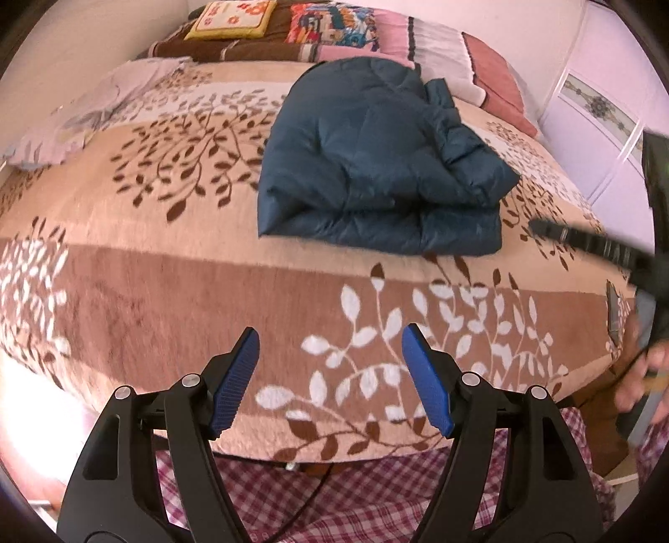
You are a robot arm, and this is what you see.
Estimate the camera's range to point <393, 435>. [cm]
Approximately 18 centimetres.
how far apart point <429, 257> and point <393, 435>
[cm]
Approximately 19 centimetres.
Camera-to-point <449, 84> range, in cm?
Approximately 76 centimetres.
closest to cam between point <491, 84> and point <243, 412>?
Point <243, 412>.
Tell which is farther away: point <366, 418> or point <429, 257>.
Point <429, 257>.
Tell me how far it is between point <366, 418> and point <449, 84>. [cm]
Approximately 113 centimetres.
what's the real distance point <243, 412> to point <491, 84>
[cm]
Approximately 150 centimetres.
Estimate the distance between the camera and point <151, 339>. [cm]
Approximately 18 centimetres.
